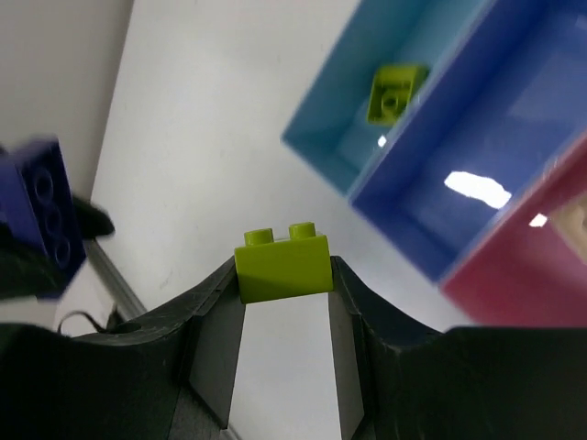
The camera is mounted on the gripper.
1. Looking at the picture, what's the actual width of the yellow-green lego near (280, 269)?
For the yellow-green lego near (280, 269), the width is 20 mm.
2. Farther one, the yellow-green lego near (280, 269) or the purple-blue lego near (38, 211)?
When the yellow-green lego near (280, 269) and the purple-blue lego near (38, 211) are compared by camera distance, the farther is the purple-blue lego.
3. how long is the thing, the yellow-green lego near (280, 269)
At full length, the yellow-green lego near (280, 269) measures close to 32 mm.
